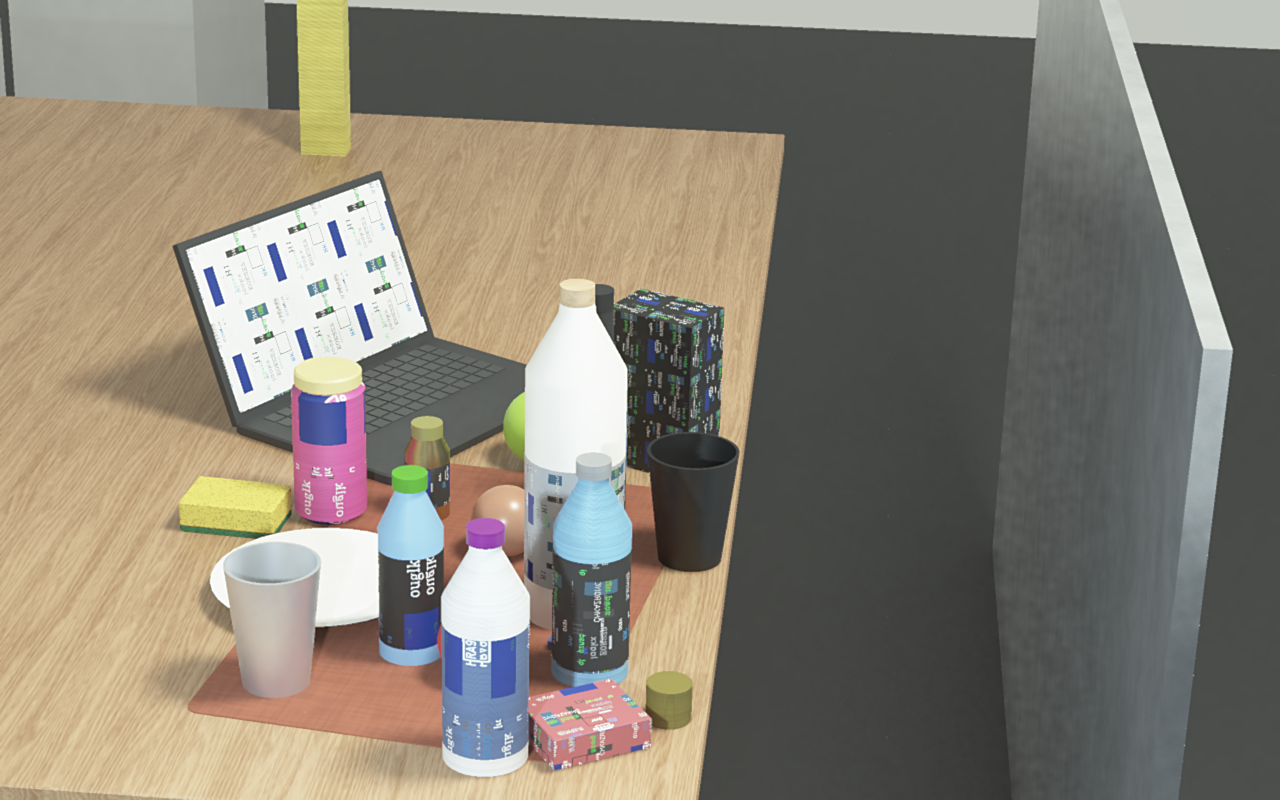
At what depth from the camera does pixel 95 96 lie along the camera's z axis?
5192 millimetres

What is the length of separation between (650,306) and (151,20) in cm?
280.9

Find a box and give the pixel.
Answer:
(586, 724)

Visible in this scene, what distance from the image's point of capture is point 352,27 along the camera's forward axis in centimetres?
665.4

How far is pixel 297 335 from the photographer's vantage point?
2742mm

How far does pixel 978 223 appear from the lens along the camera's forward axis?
5.335 metres

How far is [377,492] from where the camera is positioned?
2546 mm

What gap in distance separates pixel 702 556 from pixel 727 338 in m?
0.599

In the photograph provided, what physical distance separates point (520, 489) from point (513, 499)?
2.0 cm

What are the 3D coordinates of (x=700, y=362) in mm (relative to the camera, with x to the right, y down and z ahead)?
(60, -37, 2553)

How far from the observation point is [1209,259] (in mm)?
5164

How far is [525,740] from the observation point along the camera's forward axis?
6.803ft

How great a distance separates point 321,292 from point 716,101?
11.240 ft

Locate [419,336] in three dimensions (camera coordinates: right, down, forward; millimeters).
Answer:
(-246, -71, 2884)

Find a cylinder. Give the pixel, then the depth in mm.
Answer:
(669, 699), 2125 mm

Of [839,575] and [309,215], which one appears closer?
[309,215]

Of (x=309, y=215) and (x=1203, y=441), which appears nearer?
(x=1203, y=441)

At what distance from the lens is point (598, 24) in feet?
22.113

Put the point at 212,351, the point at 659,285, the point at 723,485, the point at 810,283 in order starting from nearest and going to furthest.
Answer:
1. the point at 723,485
2. the point at 212,351
3. the point at 659,285
4. the point at 810,283
